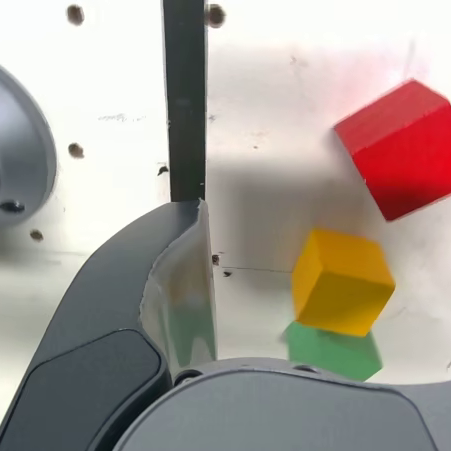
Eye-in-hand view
Teleop here, how wide is the yellow cube at x=342, y=279 so I can set the jaws? Tell me briefly.
Answer:
Around 5.7 cm, I'd say.
Would you say the red cube at x=404, y=142 or the yellow cube at x=342, y=279 is farther from the camera? Answer in a sentence.
Answer:
The yellow cube is more distant.
Estimate how far from the lens the green cube at x=347, y=355 is. Tell me briefly.
Answer:
Looks like 23.0 cm.
